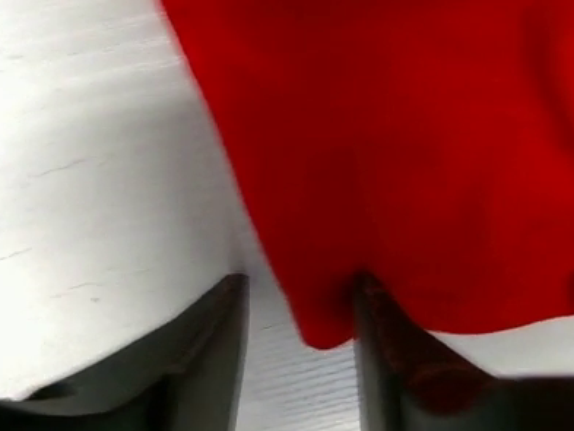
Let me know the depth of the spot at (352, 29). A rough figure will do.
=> 0.11 meters
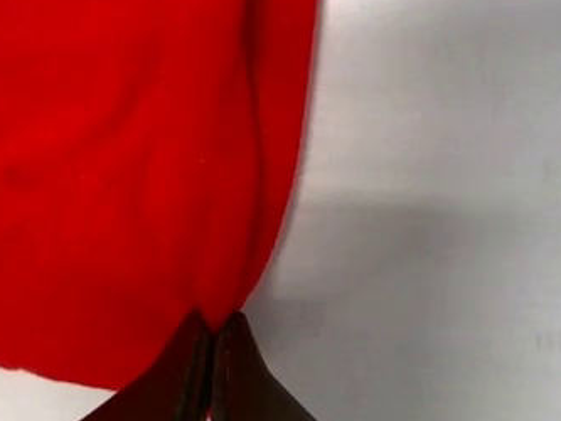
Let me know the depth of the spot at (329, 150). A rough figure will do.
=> 0.13 meters
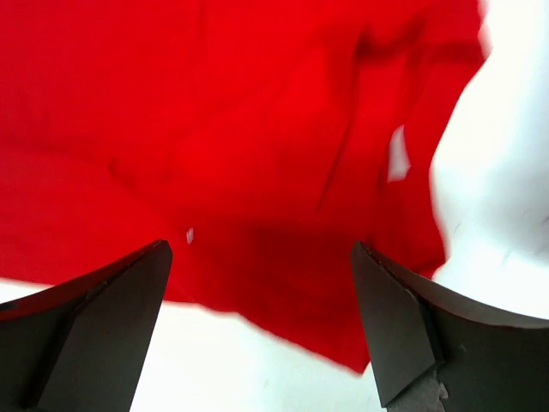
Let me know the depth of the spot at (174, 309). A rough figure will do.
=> 0.27 meters
